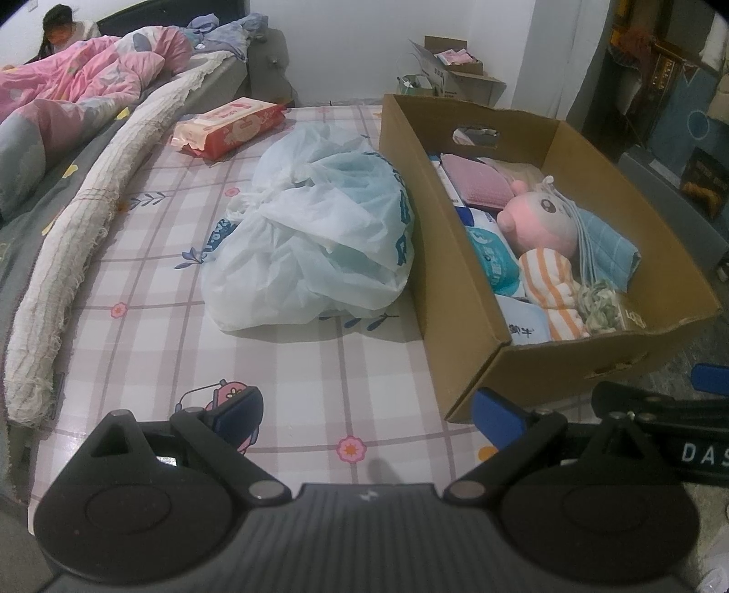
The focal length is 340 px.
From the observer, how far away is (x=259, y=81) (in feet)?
5.187

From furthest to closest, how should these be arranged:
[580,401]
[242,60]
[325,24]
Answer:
[325,24] → [242,60] → [580,401]

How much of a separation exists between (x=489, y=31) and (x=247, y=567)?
210.9 centimetres

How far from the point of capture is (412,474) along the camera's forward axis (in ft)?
0.757

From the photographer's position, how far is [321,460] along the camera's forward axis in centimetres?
23.3

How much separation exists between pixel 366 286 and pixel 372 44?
1956mm

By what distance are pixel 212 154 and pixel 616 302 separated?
0.581m

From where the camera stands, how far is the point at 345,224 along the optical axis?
23.6cm

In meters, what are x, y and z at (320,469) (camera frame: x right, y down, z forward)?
(-0.036, 0.115, 0.229)

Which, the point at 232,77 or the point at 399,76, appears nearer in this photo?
the point at 232,77

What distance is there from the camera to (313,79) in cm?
163.7

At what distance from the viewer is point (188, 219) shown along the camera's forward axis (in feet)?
1.266

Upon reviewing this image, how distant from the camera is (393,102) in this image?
35.7 centimetres

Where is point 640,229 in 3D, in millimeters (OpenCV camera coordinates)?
(326, -98, 304)

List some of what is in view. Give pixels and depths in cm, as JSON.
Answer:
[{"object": "bed", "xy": [255, 365], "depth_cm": 27.7}]

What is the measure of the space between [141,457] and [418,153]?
0.961ft

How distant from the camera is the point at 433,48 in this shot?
1539 millimetres

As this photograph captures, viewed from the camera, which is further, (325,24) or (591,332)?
(325,24)
